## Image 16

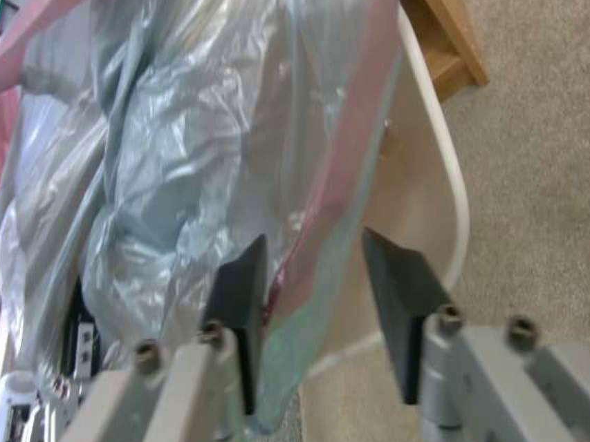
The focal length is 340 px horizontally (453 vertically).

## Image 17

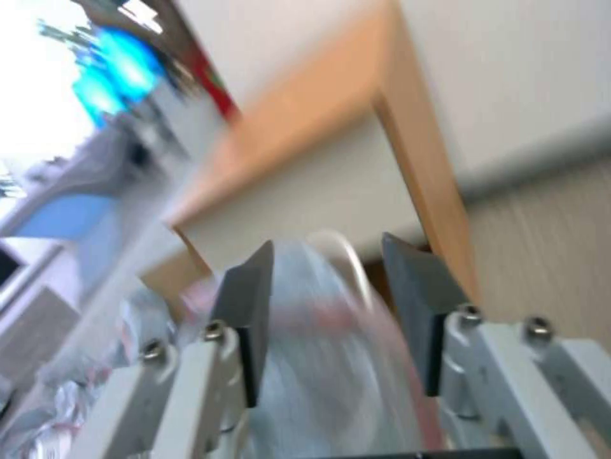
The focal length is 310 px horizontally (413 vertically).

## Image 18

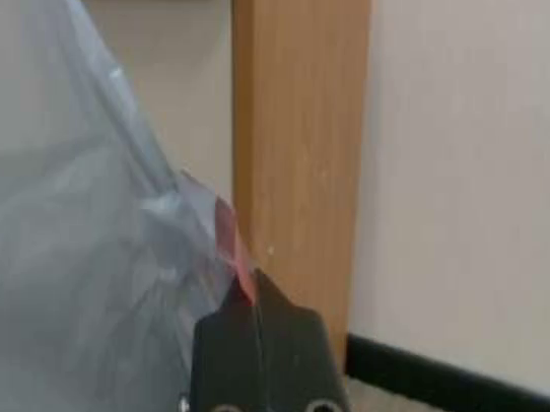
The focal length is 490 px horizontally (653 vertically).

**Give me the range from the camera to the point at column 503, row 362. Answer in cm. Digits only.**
63.9

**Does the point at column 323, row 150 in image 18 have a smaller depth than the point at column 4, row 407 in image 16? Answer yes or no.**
yes

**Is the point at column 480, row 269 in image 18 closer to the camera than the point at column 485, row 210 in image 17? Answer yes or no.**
yes

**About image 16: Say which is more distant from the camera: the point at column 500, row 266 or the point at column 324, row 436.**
point at column 324, row 436

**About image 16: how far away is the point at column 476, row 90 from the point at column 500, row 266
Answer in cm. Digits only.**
19.8

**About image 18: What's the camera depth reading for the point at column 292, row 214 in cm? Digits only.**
37.8

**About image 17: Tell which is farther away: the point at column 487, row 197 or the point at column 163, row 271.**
point at column 163, row 271

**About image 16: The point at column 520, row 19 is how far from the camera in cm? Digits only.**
46.3

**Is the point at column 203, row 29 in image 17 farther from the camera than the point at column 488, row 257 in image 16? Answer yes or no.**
yes

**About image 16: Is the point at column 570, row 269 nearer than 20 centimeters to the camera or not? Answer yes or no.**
no

